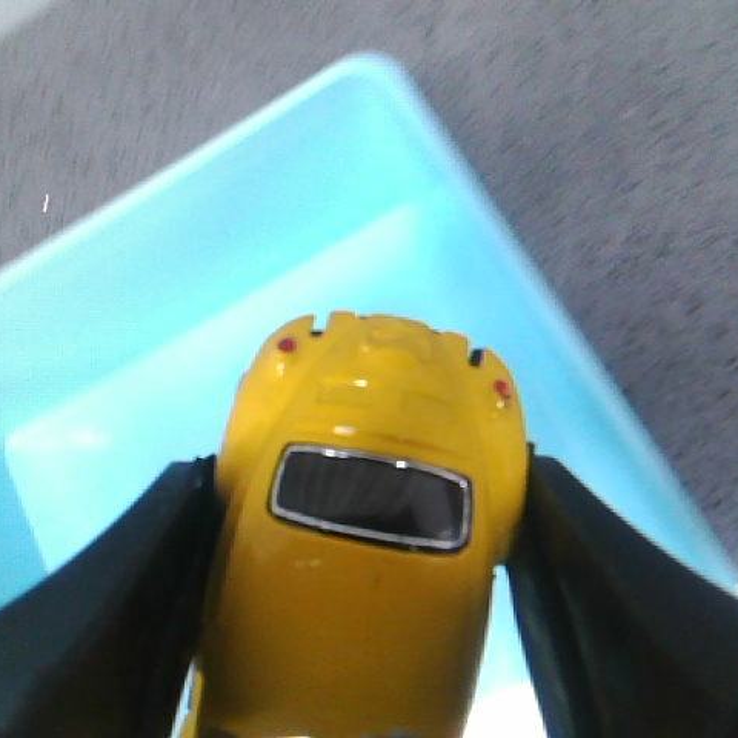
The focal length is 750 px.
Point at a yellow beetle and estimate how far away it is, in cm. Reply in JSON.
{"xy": [371, 465], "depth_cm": 10.0}
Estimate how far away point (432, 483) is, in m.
0.099
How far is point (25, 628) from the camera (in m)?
0.074
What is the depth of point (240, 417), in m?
0.112
